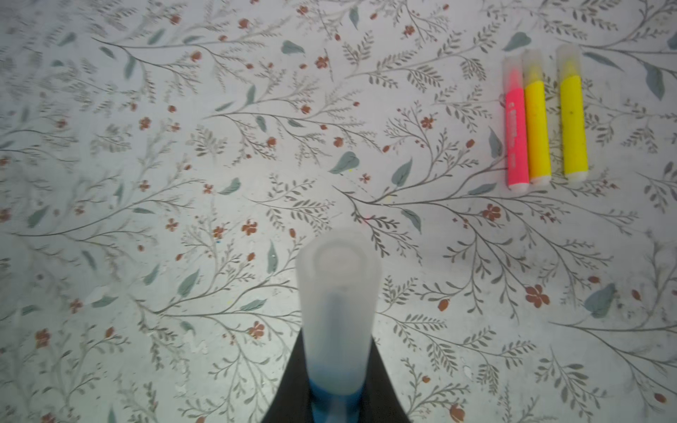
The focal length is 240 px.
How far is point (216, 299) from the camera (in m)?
0.243
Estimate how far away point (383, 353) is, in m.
0.214
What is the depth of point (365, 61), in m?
0.278
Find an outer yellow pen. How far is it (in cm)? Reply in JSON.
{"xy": [574, 148], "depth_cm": 21.6}
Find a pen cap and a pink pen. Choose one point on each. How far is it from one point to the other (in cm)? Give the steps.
Pen cap: at (511, 62), depth ≈ 25.0 cm
Pink pen: at (516, 121), depth ≈ 22.8 cm
Difference across the image ≈ 6.7 cm
Depth difference = 25.0 - 22.8 = 2.2 cm
Total distance = √(difference across the image² + depth difference²) = √(6.7² + 2.2²) = 7.1 cm
